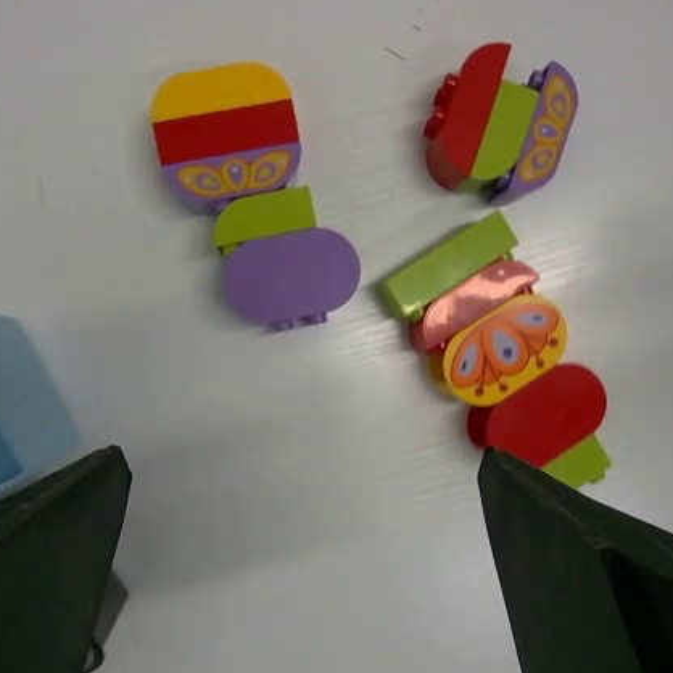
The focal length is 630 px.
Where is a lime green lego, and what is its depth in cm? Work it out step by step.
Position in the image: (487, 240)
Opposite edges: (435, 247), (458, 282)
Size in the image = sqrt((458 - 435)^2 + (282 - 247)^2) = 42 px
Actual size: about 1.9 cm
Distance from the camera = focal length * actual size / size in the image = 630 * 1.9 / 42 = 28.5 cm
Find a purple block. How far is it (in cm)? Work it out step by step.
Position in the image: (293, 277)
Opposite edges: (226, 292), (359, 267)
Size in the image = sqrt((359 - 226)^2 + (292 - 267)^2) = 135 px
Actual size: about 6.1 cm
Distance from the camera = focal length * actual size / size in the image = 630 * 6.1 / 135 = 28.5 cm
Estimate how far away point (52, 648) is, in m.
0.110
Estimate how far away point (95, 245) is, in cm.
30.9
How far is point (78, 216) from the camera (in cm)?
30.7
